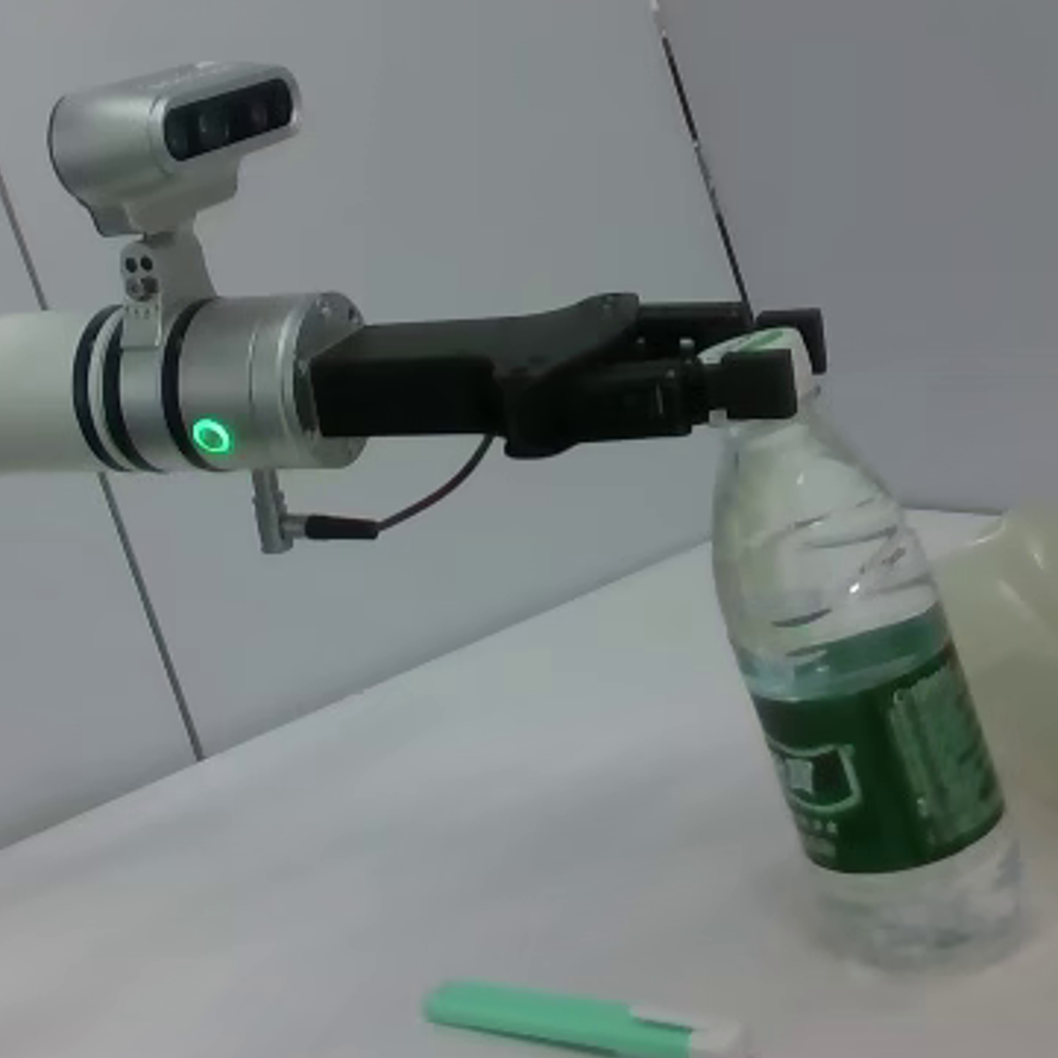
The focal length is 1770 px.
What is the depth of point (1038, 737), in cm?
59.8
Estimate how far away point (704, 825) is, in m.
0.659
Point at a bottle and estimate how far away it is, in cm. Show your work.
Location: (822, 572)
Edge pixels: (741, 338), (950, 964)
Size in the image = sqrt((950 - 741)^2 + (964 - 338)^2) = 660 px
True size ≈ 18.8 cm
Depth = focal length * true size / size in the image = 1770 * 18.8 / 660 = 50.4 cm
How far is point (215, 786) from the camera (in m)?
0.887
